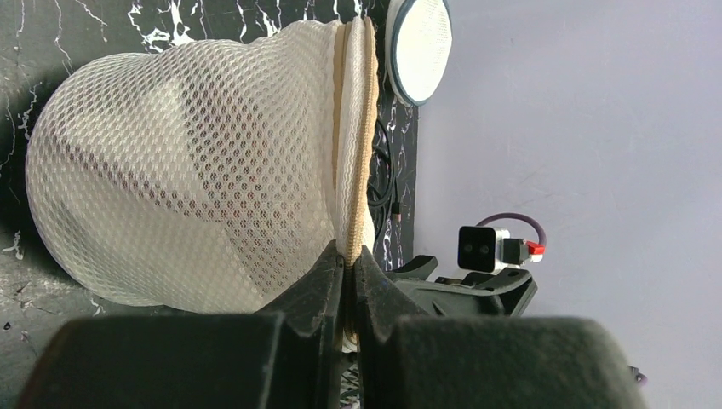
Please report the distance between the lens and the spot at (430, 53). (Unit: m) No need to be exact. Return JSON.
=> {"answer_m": 0.58}
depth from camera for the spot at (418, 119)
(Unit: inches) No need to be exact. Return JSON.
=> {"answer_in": 30}
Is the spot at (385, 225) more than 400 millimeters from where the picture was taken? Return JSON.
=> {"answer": true}
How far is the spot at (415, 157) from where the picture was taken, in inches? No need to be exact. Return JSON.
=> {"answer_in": 28}
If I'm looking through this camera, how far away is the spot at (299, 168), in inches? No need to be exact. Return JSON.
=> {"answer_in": 6}
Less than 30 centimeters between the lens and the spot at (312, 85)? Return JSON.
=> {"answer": true}
